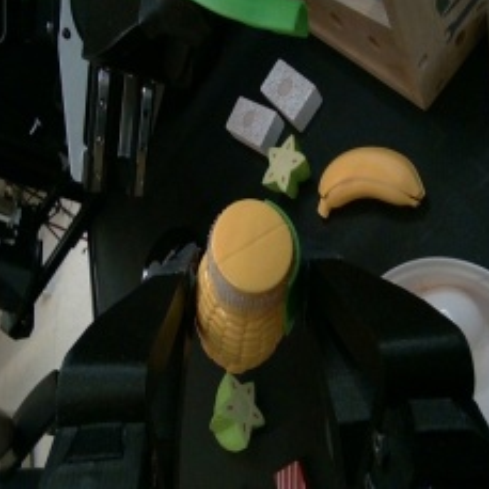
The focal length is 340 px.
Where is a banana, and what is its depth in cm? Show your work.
Location: (385, 174)
Edges: (320, 185), (417, 173)
Span in pixels = sqrt((417 - 320)**2 + (185 - 173)**2) = 98 px
True span ~ 8.1 cm
Distance = focal length * true span / span in pixels = 340 * 8.1 / 98 = 28.1 cm
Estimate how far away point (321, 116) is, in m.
0.37
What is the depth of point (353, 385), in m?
0.11
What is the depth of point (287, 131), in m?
0.40
